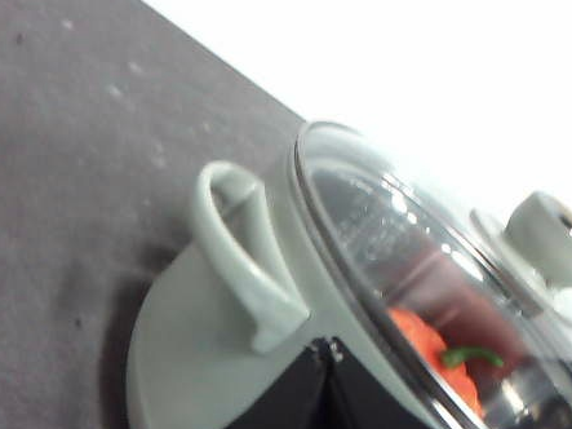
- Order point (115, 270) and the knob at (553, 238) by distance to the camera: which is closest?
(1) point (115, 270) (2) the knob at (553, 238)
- (2)
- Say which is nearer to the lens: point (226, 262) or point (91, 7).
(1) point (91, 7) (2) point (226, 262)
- (2)
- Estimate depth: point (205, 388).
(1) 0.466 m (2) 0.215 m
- (2)
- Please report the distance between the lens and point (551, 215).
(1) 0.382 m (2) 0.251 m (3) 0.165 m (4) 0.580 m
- (2)
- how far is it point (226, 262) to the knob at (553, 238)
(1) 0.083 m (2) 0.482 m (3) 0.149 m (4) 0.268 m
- (3)
